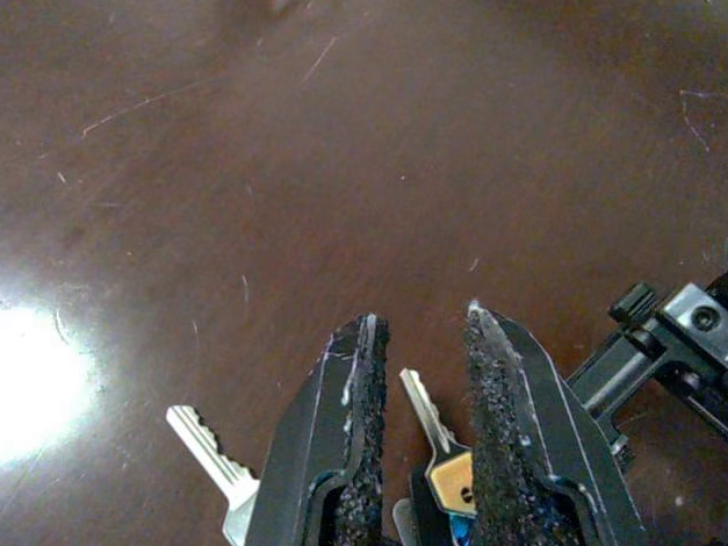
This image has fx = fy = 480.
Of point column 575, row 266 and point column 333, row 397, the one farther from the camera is point column 575, row 266.
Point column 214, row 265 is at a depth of 17.9 cm.
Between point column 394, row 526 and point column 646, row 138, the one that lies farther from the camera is point column 646, row 138.
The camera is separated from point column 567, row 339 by 18.9 cm.
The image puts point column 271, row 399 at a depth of 16.4 cm.
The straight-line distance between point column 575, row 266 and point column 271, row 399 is 13.7 cm.
